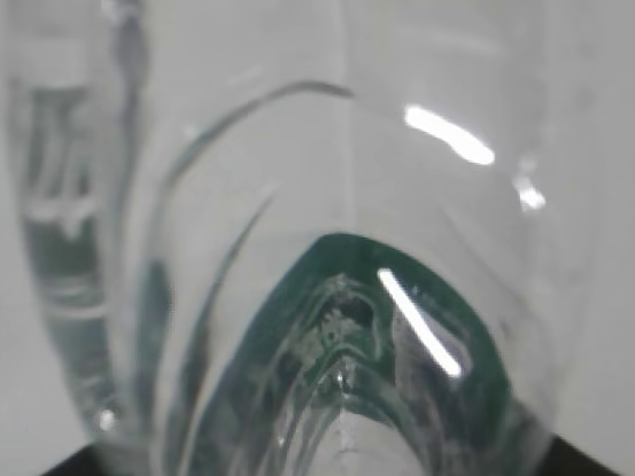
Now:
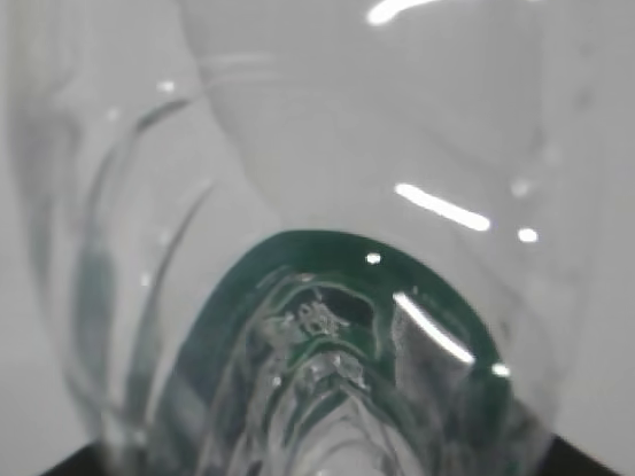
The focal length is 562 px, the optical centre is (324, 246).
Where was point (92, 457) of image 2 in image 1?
on the gripper
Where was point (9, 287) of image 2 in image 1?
[3, 145]
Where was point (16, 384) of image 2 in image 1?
out of view
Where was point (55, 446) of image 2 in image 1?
out of view
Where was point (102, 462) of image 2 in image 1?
on the gripper
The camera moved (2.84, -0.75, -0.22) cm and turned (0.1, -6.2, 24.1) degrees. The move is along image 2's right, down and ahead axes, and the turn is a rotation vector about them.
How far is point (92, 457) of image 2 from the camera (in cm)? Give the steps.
In image 1: it moves with the camera, so can't triangulate
Estimated depth ~ 7.8 cm
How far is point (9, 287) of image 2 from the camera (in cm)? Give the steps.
In image 1: (3, 145)
Lens distortion: small
Without the rotation = (3, 145) rotated by (-0.1, 6.2, -24.1) degrees = (66, 272)
Shift in x = 66 - 9 = 57 px
Pixels from centre = 66 - 324 = -258 px
Depth = (focal length * move right - pixels from centre * move ahead) / shift = (562 * 2.84 - (-258) * (-0.22)) / 57 = (1596.08 - 56.76) / 57 = 1539.32 / 57 = 27.0 cm
